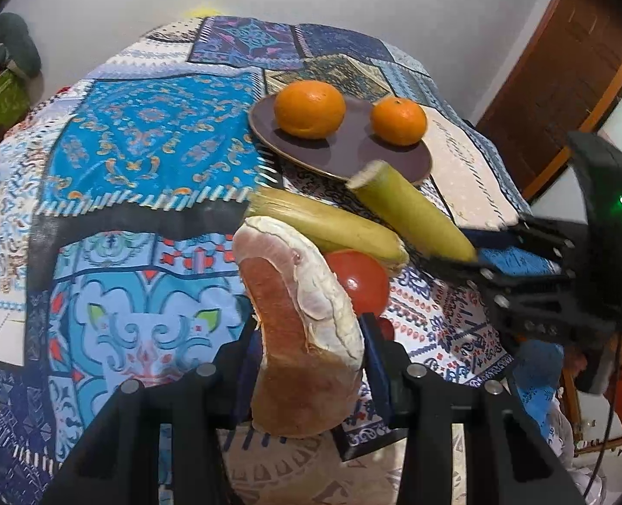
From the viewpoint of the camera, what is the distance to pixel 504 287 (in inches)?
4.96

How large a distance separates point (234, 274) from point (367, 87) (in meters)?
0.396

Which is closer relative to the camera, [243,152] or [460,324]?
[460,324]

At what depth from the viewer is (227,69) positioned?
32.5 cm

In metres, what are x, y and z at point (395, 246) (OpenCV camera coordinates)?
(0.057, -0.004, 0.173)

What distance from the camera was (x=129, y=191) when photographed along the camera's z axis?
17.1 centimetres

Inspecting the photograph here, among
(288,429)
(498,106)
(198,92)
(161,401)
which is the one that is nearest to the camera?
(161,401)

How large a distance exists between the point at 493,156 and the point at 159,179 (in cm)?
49.8

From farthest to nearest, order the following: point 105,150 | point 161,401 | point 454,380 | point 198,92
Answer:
point 198,92
point 105,150
point 454,380
point 161,401

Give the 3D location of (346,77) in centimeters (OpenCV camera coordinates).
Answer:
(5.6, -28.5, 36.3)

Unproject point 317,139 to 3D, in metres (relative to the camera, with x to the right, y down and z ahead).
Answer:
(0.006, -0.112, 0.248)

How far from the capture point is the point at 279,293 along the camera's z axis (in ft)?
0.328

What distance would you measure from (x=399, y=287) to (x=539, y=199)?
4.535 feet

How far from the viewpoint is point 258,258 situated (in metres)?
0.101

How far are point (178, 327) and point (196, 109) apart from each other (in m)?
0.228

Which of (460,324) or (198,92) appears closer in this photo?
(460,324)

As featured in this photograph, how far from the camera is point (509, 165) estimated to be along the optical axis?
1525mm

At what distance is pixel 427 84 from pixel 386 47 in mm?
136

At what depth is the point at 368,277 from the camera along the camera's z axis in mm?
145

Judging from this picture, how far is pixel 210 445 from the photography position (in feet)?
0.163

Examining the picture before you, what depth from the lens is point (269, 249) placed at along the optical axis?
99 mm

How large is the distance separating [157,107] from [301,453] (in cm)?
33.1

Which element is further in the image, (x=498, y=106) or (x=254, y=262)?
(x=498, y=106)
